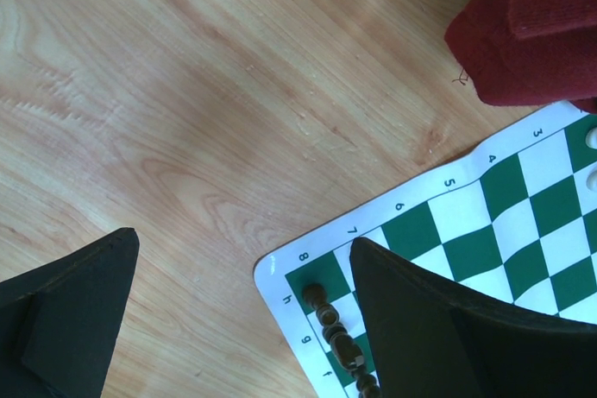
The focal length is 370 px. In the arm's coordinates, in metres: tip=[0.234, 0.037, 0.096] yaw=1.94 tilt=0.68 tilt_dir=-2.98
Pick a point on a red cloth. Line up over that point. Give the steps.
Red cloth: pixel (525, 33)
Where the gripper would land: (221, 195)
Error right in the image ≈ 0.058 m
Error up in the image ≈ 0.069 m
Image right, in the arm's axes = (cos(yaw), sin(yaw)) = (cos(1.94), sin(1.94)) = (-0.361, 0.933)
Image up, in the arm's axes = (-sin(yaw), cos(yaw)) = (-0.933, -0.361)
Move = error right * image right + error up * image up = 0.058 * (-0.361, 0.933) + 0.069 * (-0.933, -0.361) = (-0.085, 0.029) m
New position = tip + move = (0.234, 0.037) + (-0.085, 0.029) = (0.149, 0.066) m
Length of the move = sqrt((-0.085)^2 + 0.029^2) = 0.090 m
Lined up to begin with (within 0.02 m)? 0.090 >= 0.02, so no
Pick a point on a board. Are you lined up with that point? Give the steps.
Board: pixel (492, 220)
Where the gripper would land: (221, 195)
Error right in the image ≈ 0.196 m
Error up in the image ≈ -0.022 m
Image right, in the arm's axes = (cos(yaw), sin(yaw)) = (cos(1.94), sin(1.94)) = (-0.361, 0.933)
Image up, in the arm's axes = (-sin(yaw), cos(yaw)) = (-0.933, -0.361)
Move = error right * image right + error up * image up = 0.196 * (-0.361, 0.933) + (-0.022) * (-0.933, -0.361) = (-0.050, 0.191) m
New position = tip + move = (0.234, 0.037) + (-0.050, 0.191) = (0.184, 0.228) m
Length of the move = sqrt((-0.050)^2 + 0.191^2) = 0.197 m
Lined up (within 0.02 m)? 0.197 >= 0.02, so no
